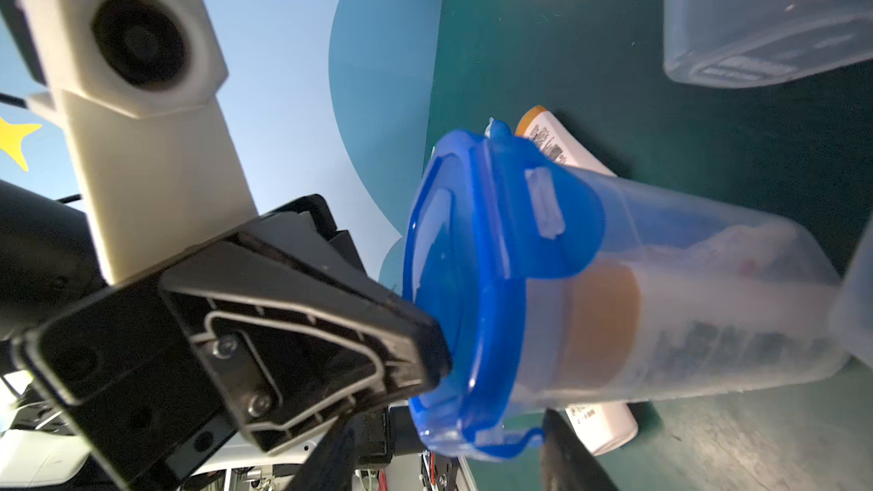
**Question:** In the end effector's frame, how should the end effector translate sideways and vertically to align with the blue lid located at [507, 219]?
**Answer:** right by 1 in / up by 2 in

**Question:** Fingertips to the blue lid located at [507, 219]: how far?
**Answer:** 2 in

